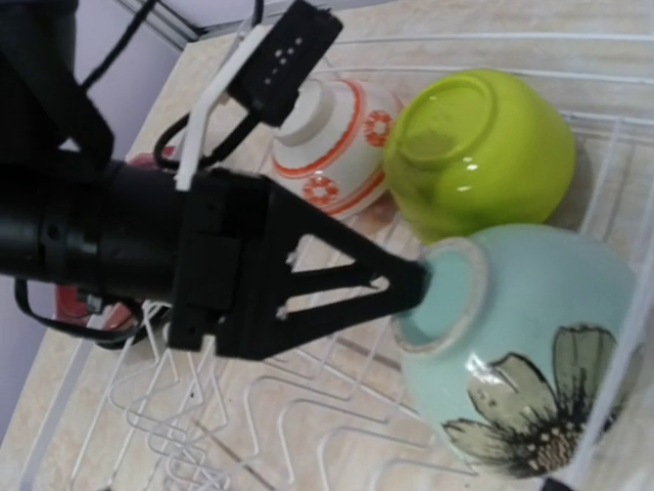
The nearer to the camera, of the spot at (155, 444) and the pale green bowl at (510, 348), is the pale green bowl at (510, 348).
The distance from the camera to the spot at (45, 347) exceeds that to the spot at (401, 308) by 0.41 meters.
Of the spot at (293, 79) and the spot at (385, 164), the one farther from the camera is the spot at (385, 164).
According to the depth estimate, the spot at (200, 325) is 0.18 meters from the camera.
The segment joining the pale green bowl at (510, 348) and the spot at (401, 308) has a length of 0.05 meters.
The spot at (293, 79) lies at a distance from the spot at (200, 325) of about 0.10 meters.
